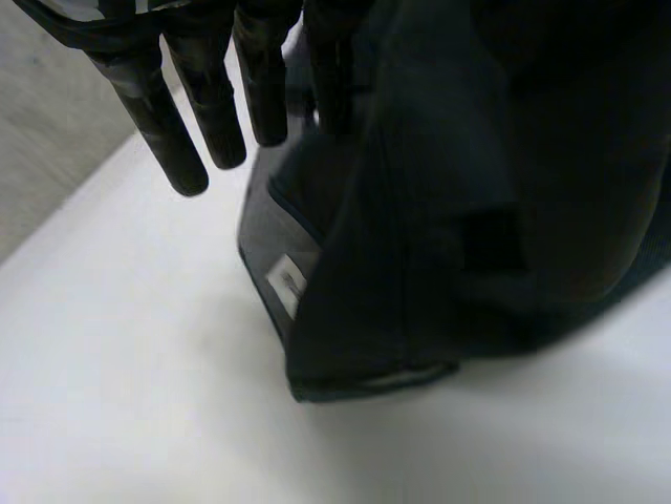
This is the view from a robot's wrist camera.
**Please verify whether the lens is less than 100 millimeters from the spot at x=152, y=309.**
No

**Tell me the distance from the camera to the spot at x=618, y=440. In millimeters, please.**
About 136 millimeters

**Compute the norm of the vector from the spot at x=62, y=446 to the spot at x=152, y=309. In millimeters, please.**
About 88 millimeters

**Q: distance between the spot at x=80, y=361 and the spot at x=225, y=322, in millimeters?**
About 125 millimeters

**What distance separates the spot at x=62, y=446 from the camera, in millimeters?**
About 222 millimeters

